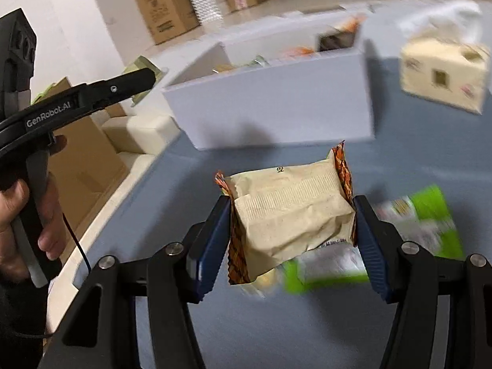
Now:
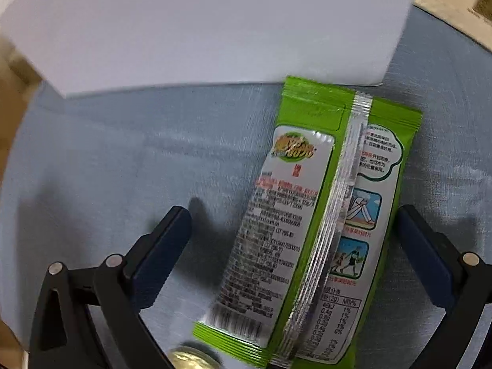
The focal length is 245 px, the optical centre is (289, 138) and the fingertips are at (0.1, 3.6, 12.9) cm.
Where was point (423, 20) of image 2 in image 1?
[408, 100]
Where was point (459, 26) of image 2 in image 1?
[431, 97]
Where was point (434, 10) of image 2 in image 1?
[415, 92]
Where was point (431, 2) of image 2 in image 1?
[412, 88]
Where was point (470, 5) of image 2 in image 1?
[431, 81]
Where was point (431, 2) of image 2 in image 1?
[412, 87]
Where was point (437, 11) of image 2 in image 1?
[416, 92]
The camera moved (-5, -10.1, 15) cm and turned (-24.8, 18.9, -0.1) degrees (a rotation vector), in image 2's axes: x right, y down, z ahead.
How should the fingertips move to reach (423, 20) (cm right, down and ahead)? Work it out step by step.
Same point in image 1: (408, 100)
Lens distortion: too large to triangulate
Depth ≈ 17.5 cm
Right of the camera ≈ 11.9 cm
Down from the camera ≈ -10.5 cm
From the fingertips = (right, down, depth) - fingertips = (11.9, -10.5, 17.5) - (0.1, 3.6, 12.9) = (11.8, -14.1, 4.6) cm
Would the fingertips close on that exact spot? no
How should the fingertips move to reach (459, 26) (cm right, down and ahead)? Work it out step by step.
Same point in image 1: (431, 97)
Lens distortion: too large to triangulate
Depth ≈ 16.6 cm
Right of the camera ≈ 15.6 cm
Down from the camera ≈ -10.3 cm
From the fingertips = (right, down, depth) - fingertips = (15.6, -10.3, 16.6) - (0.1, 3.6, 12.9) = (15.5, -13.9, 3.7) cm
Would the fingertips close on that exact spot? no
